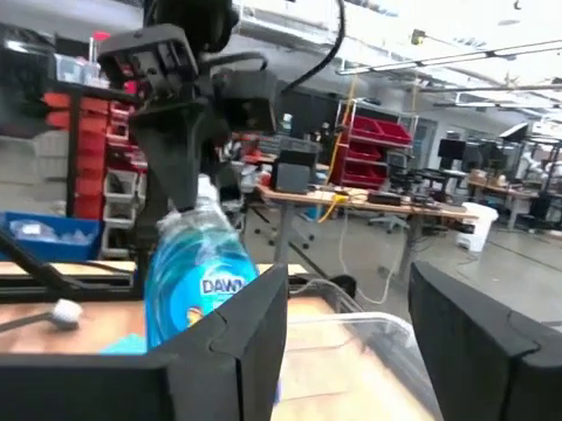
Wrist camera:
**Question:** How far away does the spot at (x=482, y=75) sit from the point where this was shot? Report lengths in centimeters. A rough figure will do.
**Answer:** Close to 507 centimeters.

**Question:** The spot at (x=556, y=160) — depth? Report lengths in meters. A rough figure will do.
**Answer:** 5.13 meters from the camera.

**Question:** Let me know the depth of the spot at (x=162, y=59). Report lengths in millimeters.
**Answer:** Estimated at 250 millimeters.

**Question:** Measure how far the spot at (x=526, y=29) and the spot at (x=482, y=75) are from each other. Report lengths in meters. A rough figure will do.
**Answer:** I'd say 0.97 meters.

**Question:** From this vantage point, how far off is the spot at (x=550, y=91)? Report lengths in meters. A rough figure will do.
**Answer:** I'd say 4.96 meters.

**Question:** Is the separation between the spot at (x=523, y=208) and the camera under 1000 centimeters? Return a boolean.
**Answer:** true

